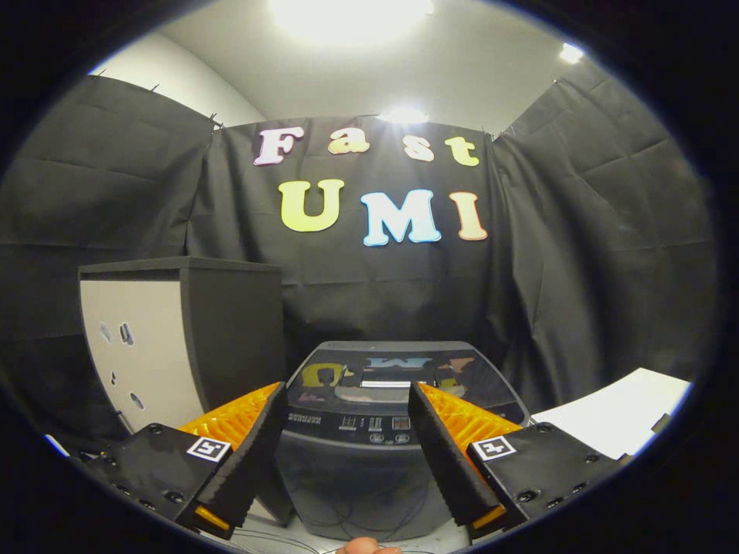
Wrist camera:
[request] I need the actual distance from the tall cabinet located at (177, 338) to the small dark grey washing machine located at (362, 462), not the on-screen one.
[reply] roughly 0.271m
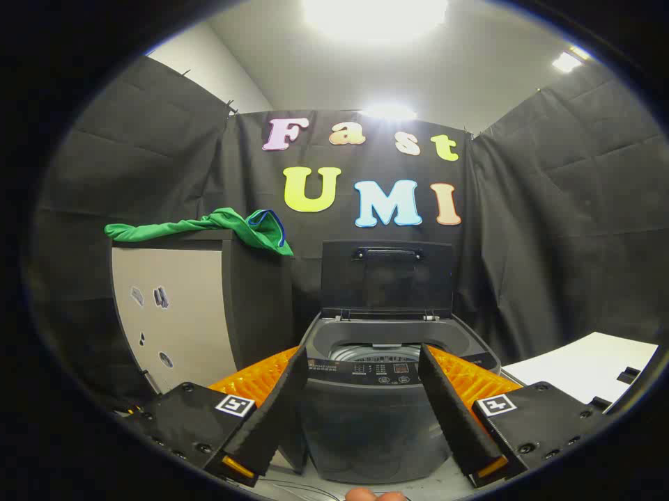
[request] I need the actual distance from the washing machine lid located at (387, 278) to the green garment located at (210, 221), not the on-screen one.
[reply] roughly 0.426m
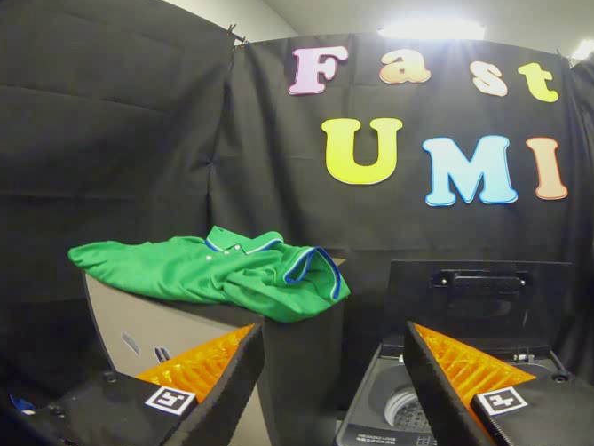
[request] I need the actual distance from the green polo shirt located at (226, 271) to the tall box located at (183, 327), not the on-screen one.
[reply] roughly 0.091m
